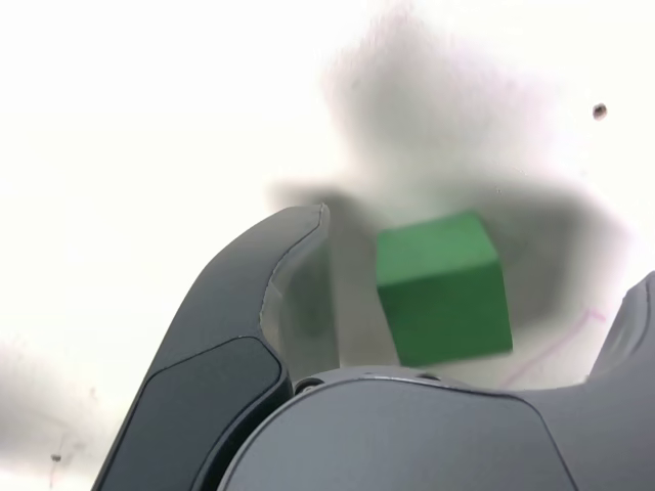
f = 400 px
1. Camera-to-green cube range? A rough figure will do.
About 12 centimeters.
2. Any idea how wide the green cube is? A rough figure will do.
About 4 centimeters.
